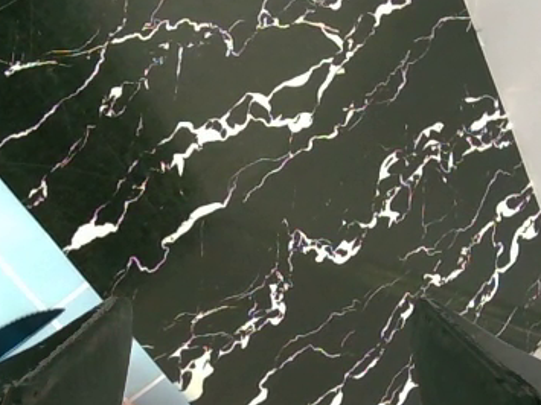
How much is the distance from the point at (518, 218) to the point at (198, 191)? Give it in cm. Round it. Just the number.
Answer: 33
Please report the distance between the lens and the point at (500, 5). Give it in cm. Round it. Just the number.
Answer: 47
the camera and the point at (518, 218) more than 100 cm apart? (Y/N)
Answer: N.
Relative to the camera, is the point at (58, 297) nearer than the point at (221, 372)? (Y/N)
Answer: Y.
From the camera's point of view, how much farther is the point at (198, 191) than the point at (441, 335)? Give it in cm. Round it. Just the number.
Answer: 27
